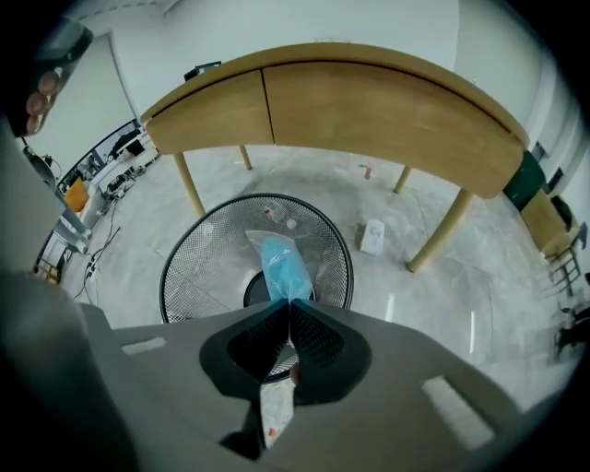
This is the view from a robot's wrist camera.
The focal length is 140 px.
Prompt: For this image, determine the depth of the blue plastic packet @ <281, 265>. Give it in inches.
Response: 4.9 in from the camera.

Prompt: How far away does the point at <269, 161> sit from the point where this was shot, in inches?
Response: I'd estimate 31.8 in.

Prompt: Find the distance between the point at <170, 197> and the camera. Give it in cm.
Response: About 71.9 cm.

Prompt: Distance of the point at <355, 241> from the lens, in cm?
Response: Roughly 45.2 cm.

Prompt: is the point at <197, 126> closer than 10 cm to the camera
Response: No.

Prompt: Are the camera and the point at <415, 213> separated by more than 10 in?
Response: Yes.

